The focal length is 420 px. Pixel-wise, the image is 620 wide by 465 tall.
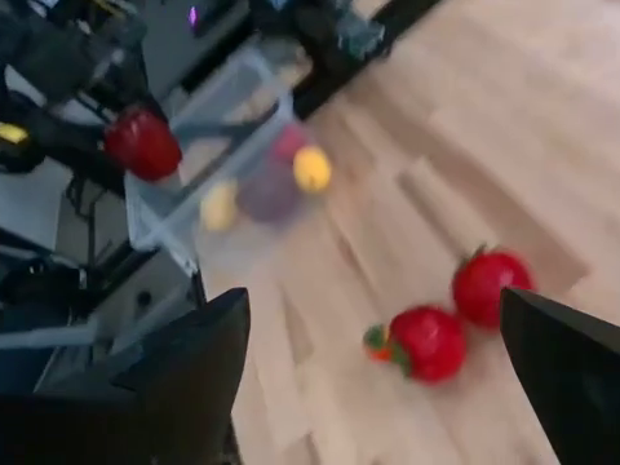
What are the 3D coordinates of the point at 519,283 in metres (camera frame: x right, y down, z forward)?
(0.170, 0.041, 0.326)

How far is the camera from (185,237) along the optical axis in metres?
0.531

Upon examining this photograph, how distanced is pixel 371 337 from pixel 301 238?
0.200m

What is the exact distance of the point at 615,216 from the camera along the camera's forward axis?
34.7 centimetres

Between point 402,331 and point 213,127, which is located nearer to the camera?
point 402,331

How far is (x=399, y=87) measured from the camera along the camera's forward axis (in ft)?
1.930

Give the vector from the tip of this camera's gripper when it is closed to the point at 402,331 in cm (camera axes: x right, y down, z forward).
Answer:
(6.0, 6.5, 24.4)

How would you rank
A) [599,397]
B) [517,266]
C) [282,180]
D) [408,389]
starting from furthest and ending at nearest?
[282,180] > [408,389] > [517,266] > [599,397]

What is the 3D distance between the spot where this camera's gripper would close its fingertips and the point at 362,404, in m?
0.344

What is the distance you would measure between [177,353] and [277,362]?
450mm

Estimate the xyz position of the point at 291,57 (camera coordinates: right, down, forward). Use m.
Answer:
(-0.034, -0.329, 0.792)

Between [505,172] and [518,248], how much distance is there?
0.298ft

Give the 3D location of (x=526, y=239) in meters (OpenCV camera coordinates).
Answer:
(0.208, 0.007, 0.387)

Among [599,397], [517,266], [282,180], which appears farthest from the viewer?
[282,180]

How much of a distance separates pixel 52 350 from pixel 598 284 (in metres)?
1.783

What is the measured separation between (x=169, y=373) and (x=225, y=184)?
44.2cm

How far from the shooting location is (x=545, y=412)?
84 mm

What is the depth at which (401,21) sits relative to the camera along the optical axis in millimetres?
635

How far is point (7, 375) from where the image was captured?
5.128ft

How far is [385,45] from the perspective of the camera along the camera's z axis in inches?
25.13

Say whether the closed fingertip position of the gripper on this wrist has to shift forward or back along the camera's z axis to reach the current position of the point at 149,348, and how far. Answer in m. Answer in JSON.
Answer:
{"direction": "back", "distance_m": 0.033}

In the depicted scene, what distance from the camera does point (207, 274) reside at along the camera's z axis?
65.8cm

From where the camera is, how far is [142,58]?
119.3 cm

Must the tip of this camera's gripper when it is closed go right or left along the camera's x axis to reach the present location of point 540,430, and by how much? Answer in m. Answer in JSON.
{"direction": "right", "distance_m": 0.162}

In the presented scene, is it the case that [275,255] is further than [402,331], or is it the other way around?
[275,255]

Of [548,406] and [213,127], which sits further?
[213,127]

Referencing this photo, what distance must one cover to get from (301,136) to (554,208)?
0.956 ft
